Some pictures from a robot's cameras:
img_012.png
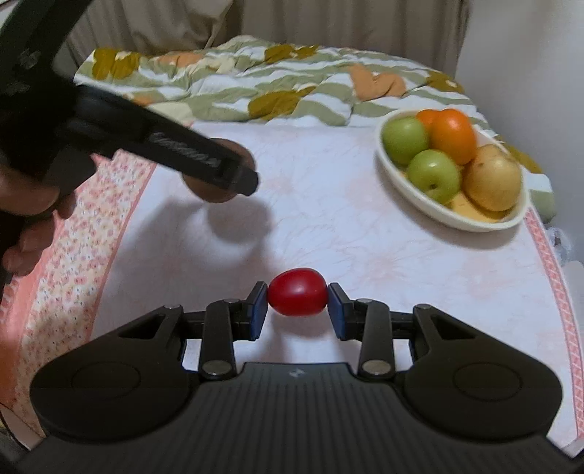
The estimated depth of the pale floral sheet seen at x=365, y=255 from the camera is 22.2 centimetres.
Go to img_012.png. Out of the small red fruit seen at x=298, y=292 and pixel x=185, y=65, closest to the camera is the small red fruit seen at x=298, y=292.
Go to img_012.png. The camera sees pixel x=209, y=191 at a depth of 18.4 centimetres.
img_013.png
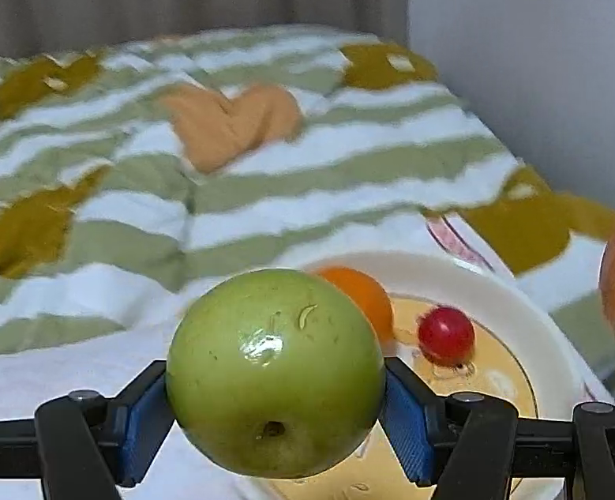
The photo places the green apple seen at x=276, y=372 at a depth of 12.1 centimetres.
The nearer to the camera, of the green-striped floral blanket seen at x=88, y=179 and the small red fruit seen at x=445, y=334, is the small red fruit.
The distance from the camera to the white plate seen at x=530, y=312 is 32.6 centimetres.
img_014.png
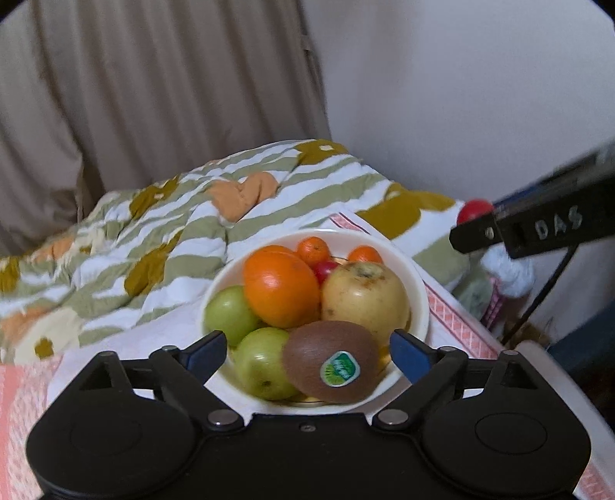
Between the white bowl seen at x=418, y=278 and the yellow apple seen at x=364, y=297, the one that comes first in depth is the yellow apple.
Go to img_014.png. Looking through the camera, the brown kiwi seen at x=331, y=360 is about 15.1 centimetres away.
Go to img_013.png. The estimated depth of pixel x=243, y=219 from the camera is 74.5 centimetres.
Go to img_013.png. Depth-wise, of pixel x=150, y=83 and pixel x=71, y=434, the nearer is pixel x=71, y=434.
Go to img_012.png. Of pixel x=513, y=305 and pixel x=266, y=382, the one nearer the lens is pixel x=266, y=382.
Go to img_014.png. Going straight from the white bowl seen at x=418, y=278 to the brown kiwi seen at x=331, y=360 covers 12.5 centimetres.
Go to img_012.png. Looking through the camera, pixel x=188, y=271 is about 21.3 centimetres away.
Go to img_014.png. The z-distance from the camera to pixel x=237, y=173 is 99.7 centimetres.
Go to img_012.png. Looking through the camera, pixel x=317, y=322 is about 18.8 centimetres away.
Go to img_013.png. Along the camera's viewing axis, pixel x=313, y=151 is 84.7 centimetres out.
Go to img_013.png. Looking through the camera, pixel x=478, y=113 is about 115.7 centimetres away.
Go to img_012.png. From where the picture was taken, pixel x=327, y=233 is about 23.5 centimetres away.
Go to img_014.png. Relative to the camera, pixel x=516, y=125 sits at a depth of 48.0 centimetres.
